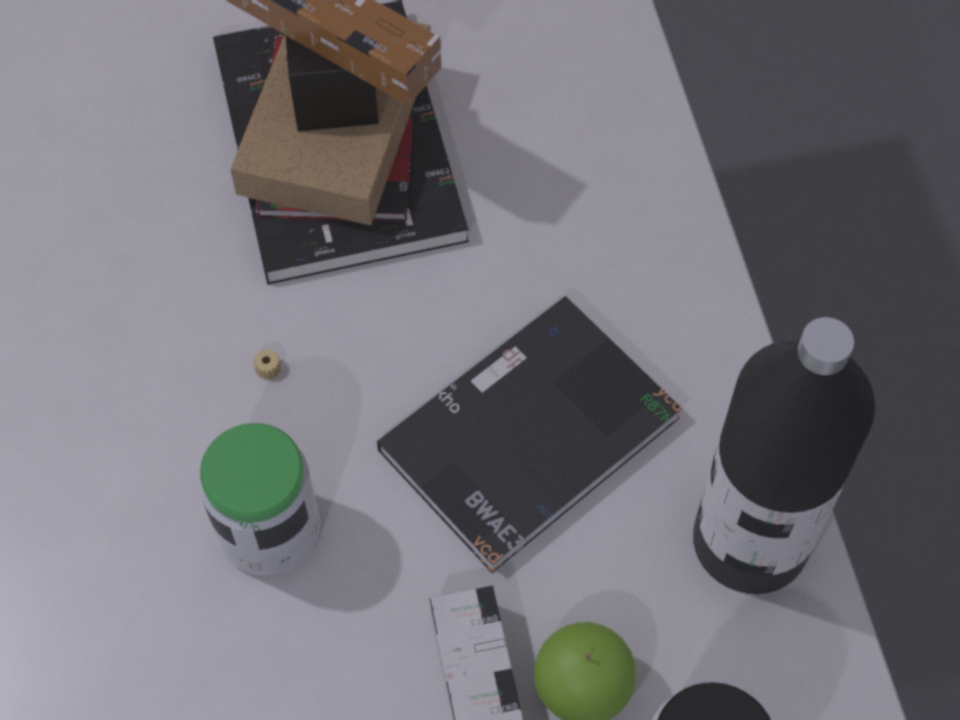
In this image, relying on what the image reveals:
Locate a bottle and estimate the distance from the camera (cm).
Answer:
(782,458), 102.3 cm

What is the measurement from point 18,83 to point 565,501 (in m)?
0.61

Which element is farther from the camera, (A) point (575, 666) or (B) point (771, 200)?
(B) point (771, 200)

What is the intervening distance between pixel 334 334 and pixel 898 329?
1082 millimetres

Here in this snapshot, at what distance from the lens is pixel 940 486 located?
207.7 centimetres

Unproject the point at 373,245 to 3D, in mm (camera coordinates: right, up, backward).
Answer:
(-86, 93, -1346)

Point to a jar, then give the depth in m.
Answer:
(259,498), 1.140 m

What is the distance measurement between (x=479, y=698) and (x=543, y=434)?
219mm

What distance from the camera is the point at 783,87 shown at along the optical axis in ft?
7.77

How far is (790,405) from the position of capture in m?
1.00

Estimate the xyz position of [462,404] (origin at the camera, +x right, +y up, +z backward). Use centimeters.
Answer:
(-1.3, -3.4, -128.0)

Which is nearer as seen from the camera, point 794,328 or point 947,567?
point 947,567

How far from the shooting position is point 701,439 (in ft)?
4.22

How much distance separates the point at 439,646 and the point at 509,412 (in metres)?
0.20

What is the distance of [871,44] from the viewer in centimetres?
240.4

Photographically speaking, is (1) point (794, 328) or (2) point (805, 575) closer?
(2) point (805, 575)

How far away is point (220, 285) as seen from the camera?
1.35m

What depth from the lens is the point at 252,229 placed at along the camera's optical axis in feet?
4.51

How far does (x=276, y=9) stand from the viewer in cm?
126.8
